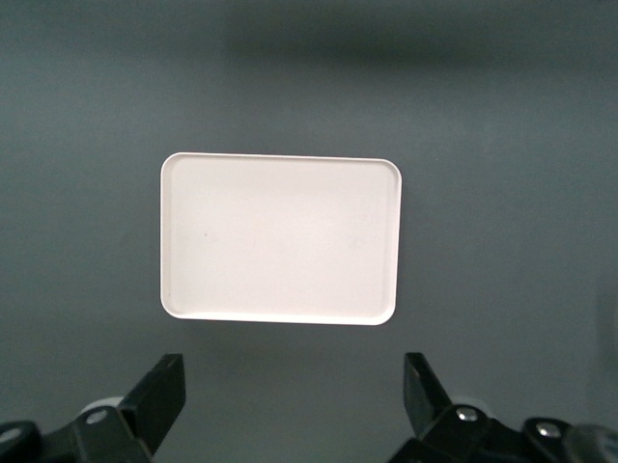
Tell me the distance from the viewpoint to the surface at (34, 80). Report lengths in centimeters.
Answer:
I'd estimate 57.5 centimeters.
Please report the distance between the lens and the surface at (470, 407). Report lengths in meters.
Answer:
Approximately 0.096 meters.
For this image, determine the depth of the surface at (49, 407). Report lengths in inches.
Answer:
It's roughly 24.2 inches from the lens.
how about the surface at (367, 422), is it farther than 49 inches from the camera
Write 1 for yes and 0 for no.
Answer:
0
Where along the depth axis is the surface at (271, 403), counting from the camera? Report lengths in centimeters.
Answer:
Estimated at 62.0 centimeters.
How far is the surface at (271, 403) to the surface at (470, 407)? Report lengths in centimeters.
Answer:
About 58.8 centimeters apart.
